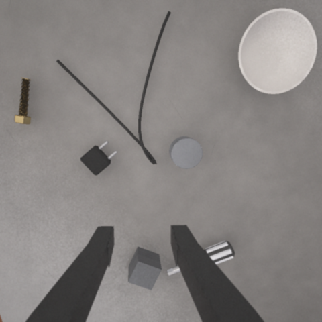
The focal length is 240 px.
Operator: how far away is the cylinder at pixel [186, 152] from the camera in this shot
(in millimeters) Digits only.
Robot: 329
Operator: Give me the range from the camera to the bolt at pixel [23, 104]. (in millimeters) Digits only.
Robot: 300
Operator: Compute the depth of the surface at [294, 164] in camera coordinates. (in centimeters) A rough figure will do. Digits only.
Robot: 38
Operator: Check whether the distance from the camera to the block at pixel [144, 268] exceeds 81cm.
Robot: No
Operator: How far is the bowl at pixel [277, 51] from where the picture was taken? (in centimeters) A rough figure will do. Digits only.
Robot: 33
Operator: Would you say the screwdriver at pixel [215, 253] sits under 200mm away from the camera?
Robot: No
